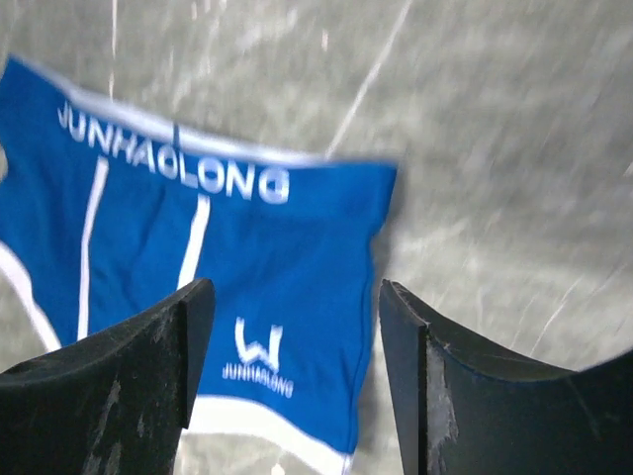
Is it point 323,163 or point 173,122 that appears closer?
point 323,163

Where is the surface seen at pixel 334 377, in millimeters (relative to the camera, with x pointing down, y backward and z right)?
(81, -250, 11)

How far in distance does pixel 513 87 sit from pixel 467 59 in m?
0.03

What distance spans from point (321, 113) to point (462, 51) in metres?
0.08

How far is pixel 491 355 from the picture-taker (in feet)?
0.26

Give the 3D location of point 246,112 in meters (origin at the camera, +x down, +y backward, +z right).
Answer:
(-0.076, -0.260, -0.042)

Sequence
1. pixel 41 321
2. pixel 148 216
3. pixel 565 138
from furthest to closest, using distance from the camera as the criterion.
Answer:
pixel 41 321 > pixel 148 216 > pixel 565 138

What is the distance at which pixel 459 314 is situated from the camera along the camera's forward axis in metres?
0.23

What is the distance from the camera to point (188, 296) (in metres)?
0.13

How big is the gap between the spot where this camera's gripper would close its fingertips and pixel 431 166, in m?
0.11

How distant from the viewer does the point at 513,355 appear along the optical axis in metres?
0.08

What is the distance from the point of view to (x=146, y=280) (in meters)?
0.29

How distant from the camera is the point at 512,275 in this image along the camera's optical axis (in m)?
0.21

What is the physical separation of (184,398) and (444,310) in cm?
15.1

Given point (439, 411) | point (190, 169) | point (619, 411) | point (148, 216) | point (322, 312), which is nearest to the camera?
point (619, 411)

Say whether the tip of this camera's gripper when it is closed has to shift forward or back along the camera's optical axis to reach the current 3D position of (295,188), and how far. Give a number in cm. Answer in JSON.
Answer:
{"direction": "forward", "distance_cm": 9.3}

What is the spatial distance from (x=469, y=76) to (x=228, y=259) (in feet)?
0.56

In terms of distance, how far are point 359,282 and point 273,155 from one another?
9.1 centimetres

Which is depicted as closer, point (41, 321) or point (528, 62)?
point (528, 62)

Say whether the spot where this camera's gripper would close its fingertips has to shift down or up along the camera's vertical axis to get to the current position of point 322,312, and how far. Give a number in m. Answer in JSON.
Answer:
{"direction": "down", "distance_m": 0.025}

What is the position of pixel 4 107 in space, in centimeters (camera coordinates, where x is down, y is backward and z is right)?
(-10.2, -33.2, -24.6)

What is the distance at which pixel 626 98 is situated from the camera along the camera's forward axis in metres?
0.18

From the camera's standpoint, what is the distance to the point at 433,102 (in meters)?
0.21

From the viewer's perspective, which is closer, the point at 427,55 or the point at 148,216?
the point at 427,55

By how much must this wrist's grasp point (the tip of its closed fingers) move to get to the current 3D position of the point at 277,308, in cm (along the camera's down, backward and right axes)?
(2.5, -11.2, -1.7)

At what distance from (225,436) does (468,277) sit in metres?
0.20

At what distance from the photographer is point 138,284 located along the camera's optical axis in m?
0.30
